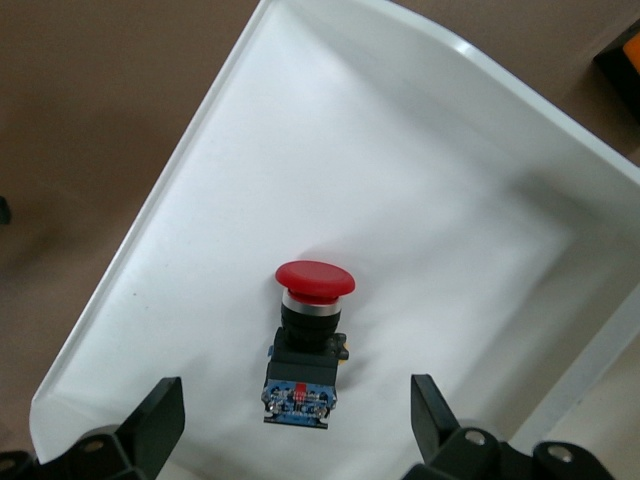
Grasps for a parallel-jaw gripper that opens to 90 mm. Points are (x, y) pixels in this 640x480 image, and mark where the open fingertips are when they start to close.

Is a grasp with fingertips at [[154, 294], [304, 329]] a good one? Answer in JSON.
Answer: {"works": false, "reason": "finger_hits_object"}

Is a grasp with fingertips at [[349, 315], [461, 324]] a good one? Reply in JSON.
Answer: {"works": false, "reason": "finger_hits_object"}

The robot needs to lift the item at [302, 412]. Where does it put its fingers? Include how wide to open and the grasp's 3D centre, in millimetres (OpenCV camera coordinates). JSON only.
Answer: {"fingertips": [[253, 327], [365, 338]], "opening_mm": 60, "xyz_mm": [-7, 49, 205]}

